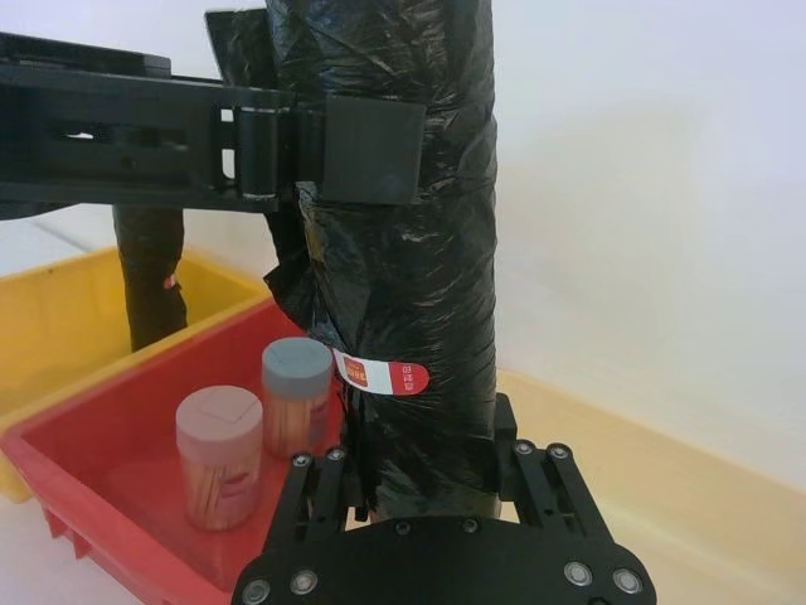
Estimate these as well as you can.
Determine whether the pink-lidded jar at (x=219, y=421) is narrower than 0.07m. yep
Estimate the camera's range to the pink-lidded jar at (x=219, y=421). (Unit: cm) 27cm
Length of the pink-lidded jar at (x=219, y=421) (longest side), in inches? 3in
